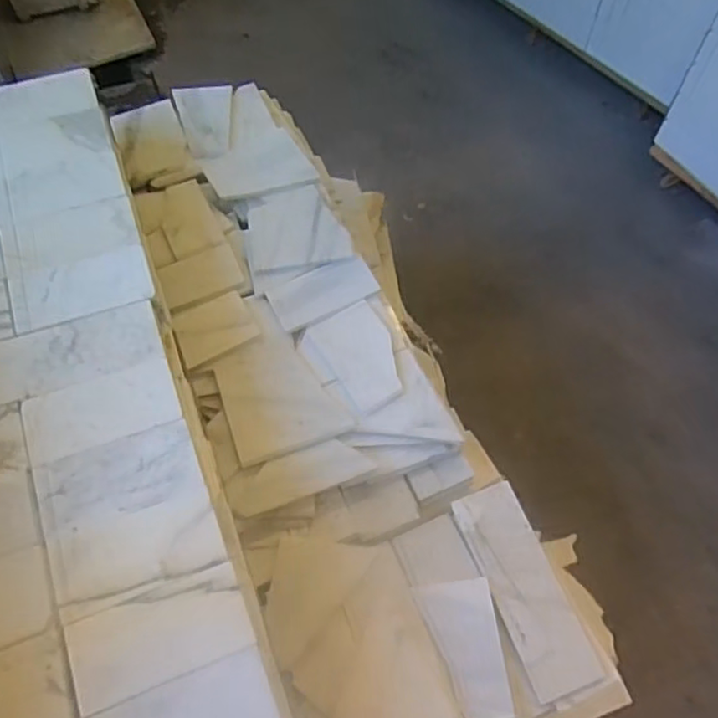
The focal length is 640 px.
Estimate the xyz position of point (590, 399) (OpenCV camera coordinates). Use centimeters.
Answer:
(52.2, 9.2, 144.3)

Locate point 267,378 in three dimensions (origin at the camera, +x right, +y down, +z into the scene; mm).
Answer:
(-116, 25, 810)

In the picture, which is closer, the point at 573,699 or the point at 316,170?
the point at 573,699

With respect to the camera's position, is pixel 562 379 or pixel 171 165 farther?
pixel 562 379

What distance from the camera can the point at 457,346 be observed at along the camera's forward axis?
1521mm

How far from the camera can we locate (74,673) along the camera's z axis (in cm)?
54.0

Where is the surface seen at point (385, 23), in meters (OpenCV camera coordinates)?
(0.078, -0.996, 1.899)

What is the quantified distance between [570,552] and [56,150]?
38.87 inches

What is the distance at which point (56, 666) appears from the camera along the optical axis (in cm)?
54.2

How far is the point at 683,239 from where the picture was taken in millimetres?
1589

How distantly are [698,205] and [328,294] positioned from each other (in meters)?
1.28

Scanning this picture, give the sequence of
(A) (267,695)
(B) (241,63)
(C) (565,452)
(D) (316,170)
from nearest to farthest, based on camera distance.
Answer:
(A) (267,695)
(D) (316,170)
(C) (565,452)
(B) (241,63)

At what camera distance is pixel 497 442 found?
4.556ft

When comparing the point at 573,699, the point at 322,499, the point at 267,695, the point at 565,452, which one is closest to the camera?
the point at 267,695

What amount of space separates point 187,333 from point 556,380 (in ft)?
3.04

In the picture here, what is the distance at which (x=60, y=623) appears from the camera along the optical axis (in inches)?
21.89

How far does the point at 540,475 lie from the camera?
1.34 metres

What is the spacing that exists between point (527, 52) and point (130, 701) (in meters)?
2.07

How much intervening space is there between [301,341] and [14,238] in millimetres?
357

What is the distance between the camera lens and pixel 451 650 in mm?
697

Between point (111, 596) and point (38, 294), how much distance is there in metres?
0.34

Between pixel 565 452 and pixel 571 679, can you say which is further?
pixel 565 452

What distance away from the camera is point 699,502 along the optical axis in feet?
4.55
